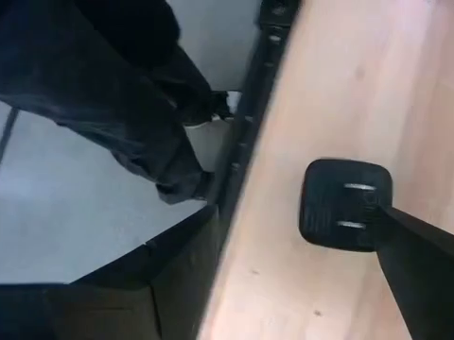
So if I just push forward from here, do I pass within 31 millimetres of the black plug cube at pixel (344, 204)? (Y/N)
Y
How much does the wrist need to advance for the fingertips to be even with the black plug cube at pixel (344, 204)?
5 millimetres
